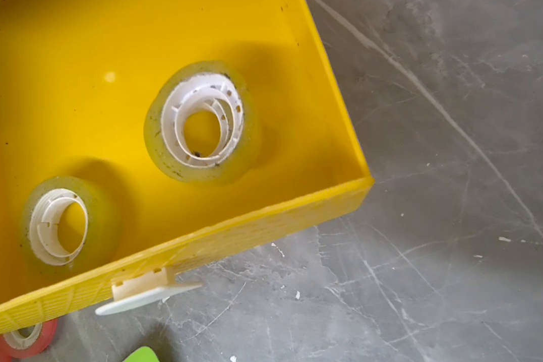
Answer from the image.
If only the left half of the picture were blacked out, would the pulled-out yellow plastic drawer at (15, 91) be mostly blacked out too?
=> Yes
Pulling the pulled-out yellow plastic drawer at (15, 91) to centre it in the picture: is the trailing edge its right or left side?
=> Left
